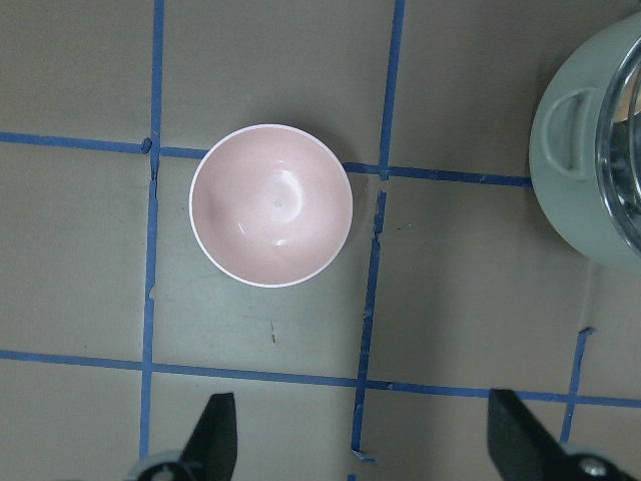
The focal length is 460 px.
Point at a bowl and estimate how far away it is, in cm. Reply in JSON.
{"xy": [270, 194], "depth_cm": 48.1}
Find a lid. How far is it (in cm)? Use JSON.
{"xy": [619, 117], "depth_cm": 38.2}
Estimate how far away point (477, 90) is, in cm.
47.3
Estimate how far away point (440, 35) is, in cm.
46.4
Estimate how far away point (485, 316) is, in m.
0.51
